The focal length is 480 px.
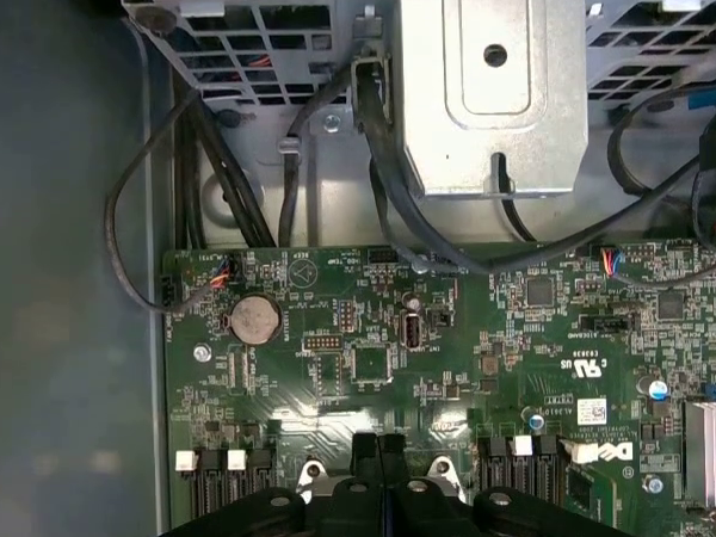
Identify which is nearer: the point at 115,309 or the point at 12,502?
the point at 12,502

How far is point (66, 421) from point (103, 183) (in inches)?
3.05

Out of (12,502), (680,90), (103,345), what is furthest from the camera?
(680,90)

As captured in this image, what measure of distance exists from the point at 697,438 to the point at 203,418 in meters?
0.211

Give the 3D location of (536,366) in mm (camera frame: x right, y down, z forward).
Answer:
(77, 43, 206)

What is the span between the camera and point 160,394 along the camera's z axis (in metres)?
0.199

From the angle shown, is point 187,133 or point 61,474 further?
point 187,133

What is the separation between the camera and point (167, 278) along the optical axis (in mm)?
195

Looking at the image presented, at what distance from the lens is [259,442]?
0.203 meters

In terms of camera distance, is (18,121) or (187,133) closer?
(18,121)

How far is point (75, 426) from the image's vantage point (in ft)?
0.459

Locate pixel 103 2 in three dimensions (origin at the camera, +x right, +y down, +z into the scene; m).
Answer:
(-0.083, -0.087, 0.153)

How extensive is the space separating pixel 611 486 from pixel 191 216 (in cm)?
20.3

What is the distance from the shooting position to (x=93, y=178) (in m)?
0.153

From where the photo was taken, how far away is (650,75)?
0.185 metres

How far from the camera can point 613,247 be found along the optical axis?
191 millimetres

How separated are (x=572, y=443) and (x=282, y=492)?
139mm

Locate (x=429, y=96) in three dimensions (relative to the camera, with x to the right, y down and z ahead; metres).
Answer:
(0.018, -0.044, 0.122)

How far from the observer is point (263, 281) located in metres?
0.203

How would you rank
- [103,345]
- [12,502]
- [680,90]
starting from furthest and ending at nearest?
[680,90] → [103,345] → [12,502]

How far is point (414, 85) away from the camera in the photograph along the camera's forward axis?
0.122 metres

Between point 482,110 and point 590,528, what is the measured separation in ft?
0.322

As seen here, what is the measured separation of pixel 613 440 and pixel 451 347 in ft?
0.273
